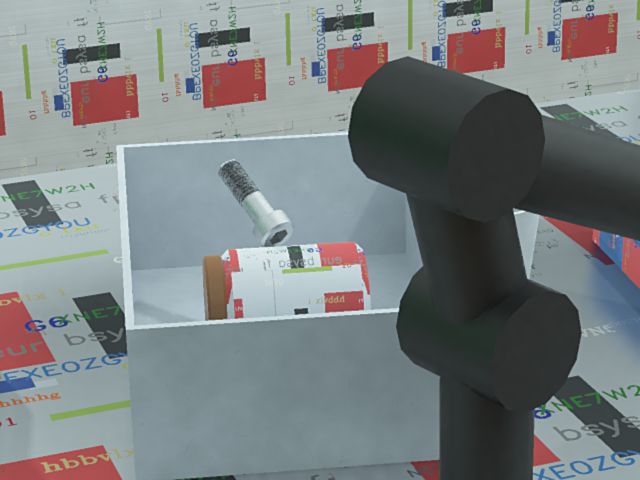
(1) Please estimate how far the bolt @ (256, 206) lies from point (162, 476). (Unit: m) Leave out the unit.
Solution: 0.27
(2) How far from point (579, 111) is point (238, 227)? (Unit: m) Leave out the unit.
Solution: 0.55
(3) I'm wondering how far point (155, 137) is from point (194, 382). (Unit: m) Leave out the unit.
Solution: 0.89
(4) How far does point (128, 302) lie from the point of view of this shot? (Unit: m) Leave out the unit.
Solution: 1.34
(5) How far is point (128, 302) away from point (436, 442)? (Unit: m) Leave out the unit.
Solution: 0.24
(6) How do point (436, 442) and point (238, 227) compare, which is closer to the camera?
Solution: point (436, 442)
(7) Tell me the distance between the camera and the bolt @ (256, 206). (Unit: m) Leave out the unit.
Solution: 1.53
